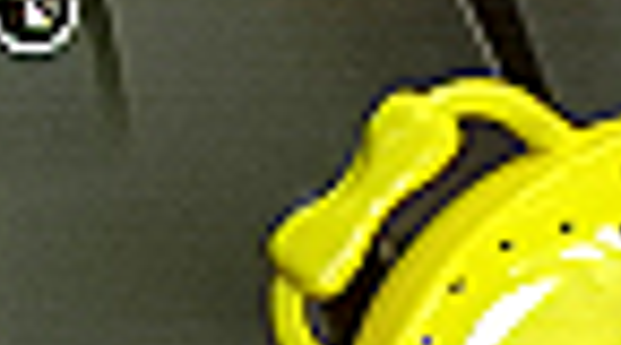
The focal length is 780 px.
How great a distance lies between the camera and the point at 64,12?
17.56 inches

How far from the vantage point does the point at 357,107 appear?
541mm

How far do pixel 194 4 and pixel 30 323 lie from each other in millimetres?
226

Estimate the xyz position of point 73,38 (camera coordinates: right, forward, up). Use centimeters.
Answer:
(-14.2, 45.2, 8.0)

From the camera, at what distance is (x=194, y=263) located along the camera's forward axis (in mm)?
447

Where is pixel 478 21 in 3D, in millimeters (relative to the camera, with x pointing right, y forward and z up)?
(131, 642, 121)

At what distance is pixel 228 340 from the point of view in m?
0.437

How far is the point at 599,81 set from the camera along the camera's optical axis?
2.104ft

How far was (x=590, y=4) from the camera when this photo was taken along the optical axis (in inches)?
25.97

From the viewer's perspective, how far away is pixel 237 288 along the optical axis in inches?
17.82

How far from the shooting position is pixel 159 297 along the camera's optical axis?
1.413ft

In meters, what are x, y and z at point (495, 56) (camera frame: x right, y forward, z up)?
(0.143, 0.638, 0.092)

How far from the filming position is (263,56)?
1.684 ft
